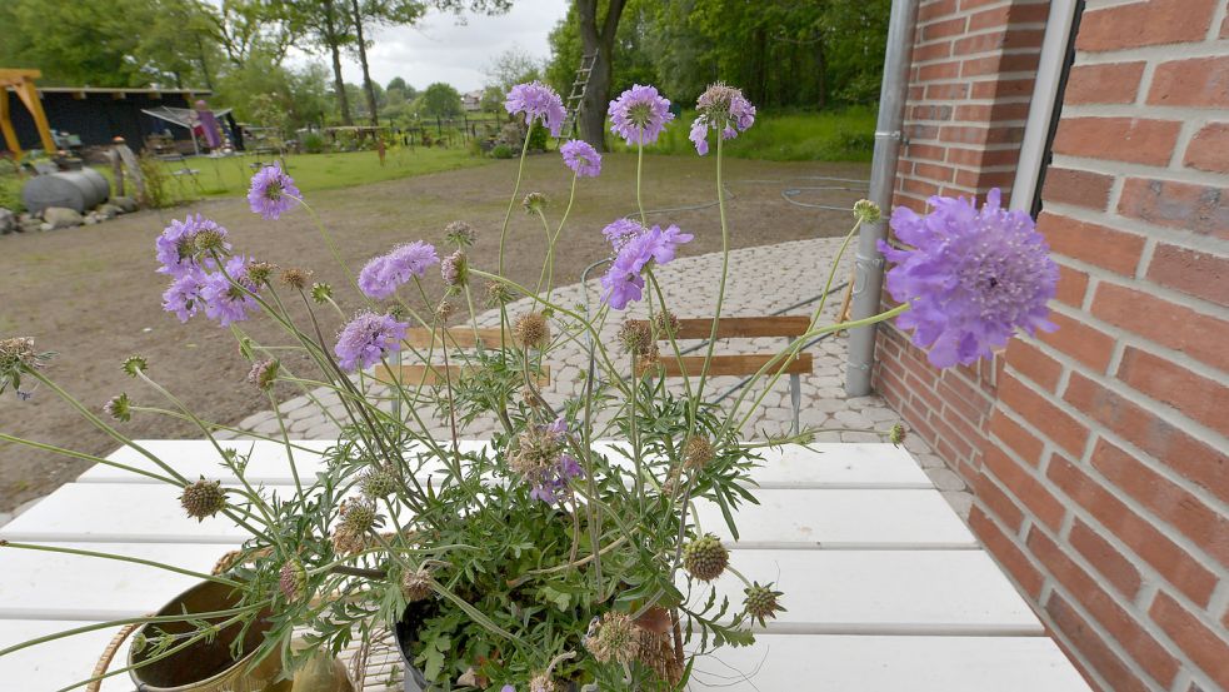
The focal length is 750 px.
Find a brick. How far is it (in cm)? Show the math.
Pixel: (1134, 531)
Edge pixels: (1050, 462), (1210, 595)
Apparent size = √((1210 - 1050)² + (595 - 462)²) = 208 px
Physical size ≈ 15.1 cm
Depth = focal length × physical size / apparent size = 750 × 15.1 / 208 = 54.4 cm
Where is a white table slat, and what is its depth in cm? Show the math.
Pixel: (758, 521)
Edge pixels: (0, 528), (975, 543)
Apparent size = √((975 - 0)² + (543 - 528)²) = 975 px
Physical size ≈ 78.9 cm
Depth = focal length × physical size / apparent size = 750 × 78.9 / 975 = 60.7 cm
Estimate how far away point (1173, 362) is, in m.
0.522
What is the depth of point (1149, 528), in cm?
54.0
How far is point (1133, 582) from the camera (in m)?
0.554
